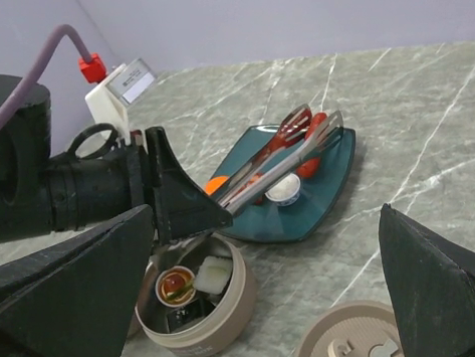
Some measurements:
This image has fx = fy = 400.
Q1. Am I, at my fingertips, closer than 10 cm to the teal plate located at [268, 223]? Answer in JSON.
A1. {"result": false}

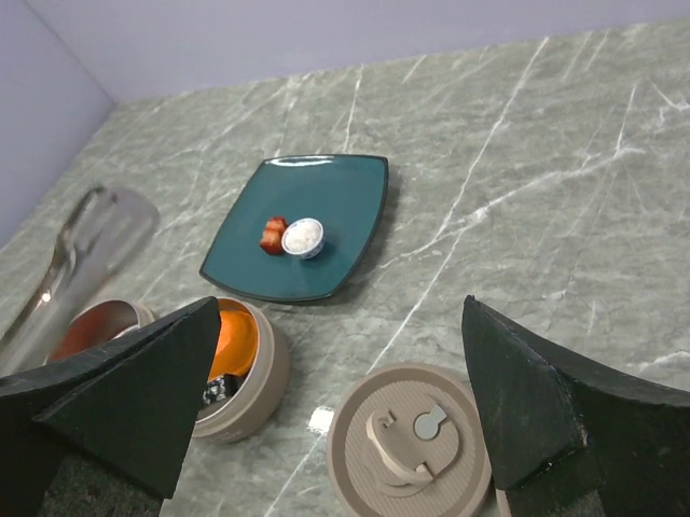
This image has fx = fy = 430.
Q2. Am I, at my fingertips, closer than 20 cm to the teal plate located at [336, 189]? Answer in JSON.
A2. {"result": false}

